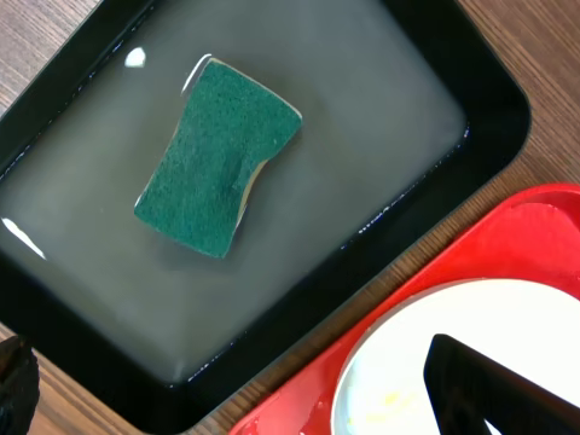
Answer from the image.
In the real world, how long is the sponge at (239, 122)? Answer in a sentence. It's about 0.088 metres long.
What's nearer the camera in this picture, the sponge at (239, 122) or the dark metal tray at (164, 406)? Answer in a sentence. The sponge is the nearer one.
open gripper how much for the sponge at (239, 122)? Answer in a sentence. I'd say 0.047 metres.
